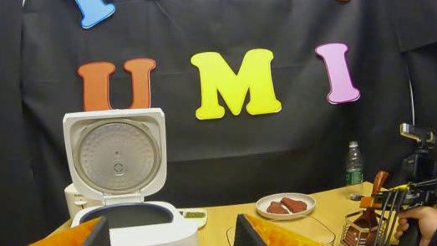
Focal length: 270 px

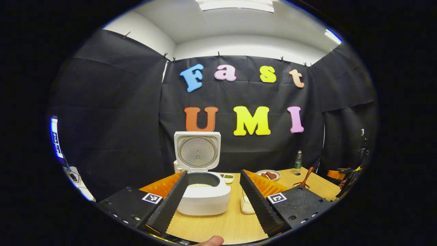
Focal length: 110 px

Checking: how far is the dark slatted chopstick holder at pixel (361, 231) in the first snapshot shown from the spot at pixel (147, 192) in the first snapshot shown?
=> About 0.499m.
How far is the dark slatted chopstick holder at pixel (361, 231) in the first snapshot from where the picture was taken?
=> About 0.435m.
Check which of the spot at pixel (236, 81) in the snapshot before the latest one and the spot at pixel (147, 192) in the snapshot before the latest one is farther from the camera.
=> The spot at pixel (236, 81) in the snapshot before the latest one.
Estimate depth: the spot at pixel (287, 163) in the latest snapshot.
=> About 0.823m.
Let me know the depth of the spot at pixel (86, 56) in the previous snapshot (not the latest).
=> About 0.942m.
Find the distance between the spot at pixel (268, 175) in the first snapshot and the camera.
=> About 1.025m.
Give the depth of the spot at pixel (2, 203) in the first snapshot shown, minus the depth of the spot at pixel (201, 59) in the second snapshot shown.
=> -0.317m.
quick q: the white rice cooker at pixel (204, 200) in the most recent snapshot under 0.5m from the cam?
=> Yep.
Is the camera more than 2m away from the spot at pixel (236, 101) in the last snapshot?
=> Nope.
